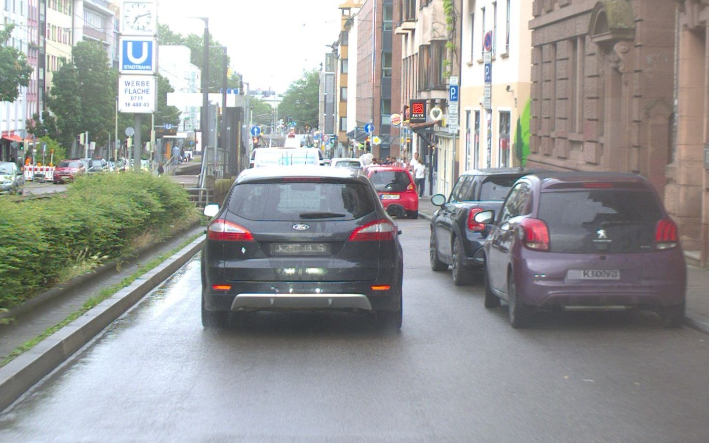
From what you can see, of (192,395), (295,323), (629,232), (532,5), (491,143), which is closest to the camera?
(192,395)

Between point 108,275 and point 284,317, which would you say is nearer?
point 284,317

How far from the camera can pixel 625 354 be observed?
622 inches

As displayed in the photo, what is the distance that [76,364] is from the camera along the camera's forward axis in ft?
43.4

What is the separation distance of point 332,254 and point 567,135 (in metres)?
25.1

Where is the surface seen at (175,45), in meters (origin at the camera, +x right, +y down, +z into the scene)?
(-3.81, -3.72, 37.82)

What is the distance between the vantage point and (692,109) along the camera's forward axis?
28.9m

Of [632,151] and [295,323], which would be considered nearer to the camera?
[295,323]

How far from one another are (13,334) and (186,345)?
1876mm

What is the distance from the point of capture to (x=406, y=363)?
14034 millimetres

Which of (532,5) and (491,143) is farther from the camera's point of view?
(491,143)

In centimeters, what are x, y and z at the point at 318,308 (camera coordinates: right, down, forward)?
(-30, 72, 1480)

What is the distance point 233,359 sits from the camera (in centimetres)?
1421

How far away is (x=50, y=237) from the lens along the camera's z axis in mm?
15724

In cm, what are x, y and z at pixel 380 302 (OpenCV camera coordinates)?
(21, 67, 1489)

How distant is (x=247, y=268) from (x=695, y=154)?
11.8 metres

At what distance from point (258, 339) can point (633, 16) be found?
1582 centimetres

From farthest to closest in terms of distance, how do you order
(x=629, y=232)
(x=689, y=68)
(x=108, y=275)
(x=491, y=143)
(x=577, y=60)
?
1. (x=491, y=143)
2. (x=577, y=60)
3. (x=689, y=68)
4. (x=108, y=275)
5. (x=629, y=232)

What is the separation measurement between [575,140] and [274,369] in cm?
2516

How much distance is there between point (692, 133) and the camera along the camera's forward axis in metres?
28.9

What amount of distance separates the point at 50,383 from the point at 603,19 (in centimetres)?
2364

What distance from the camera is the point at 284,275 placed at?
14.9m

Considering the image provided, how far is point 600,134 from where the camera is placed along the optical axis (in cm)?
3548
